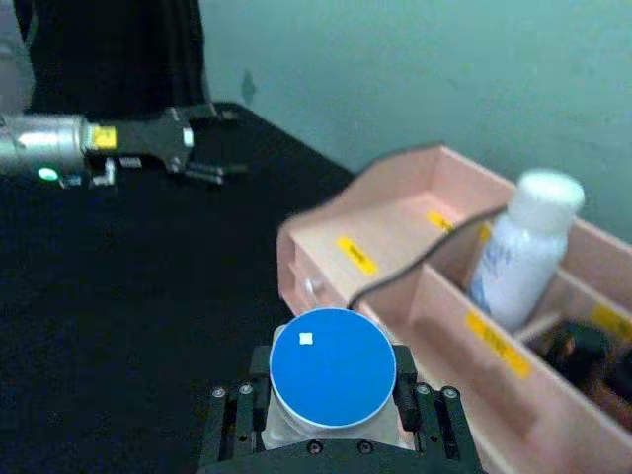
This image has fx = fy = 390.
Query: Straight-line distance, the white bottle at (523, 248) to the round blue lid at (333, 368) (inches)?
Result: Roughly 6.1 inches
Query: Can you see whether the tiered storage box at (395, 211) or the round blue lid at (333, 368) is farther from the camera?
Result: The tiered storage box
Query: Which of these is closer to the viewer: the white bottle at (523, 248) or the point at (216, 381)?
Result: The white bottle at (523, 248)
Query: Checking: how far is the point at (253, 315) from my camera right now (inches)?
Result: Roughly 15.1 inches
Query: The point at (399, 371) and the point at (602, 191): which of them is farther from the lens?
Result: The point at (602, 191)
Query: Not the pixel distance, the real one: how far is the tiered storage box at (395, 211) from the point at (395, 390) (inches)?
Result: Roughly 10.5 inches
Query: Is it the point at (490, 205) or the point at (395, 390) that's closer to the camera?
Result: The point at (395, 390)
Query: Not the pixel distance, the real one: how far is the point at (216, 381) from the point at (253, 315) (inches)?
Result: Roughly 3.0 inches
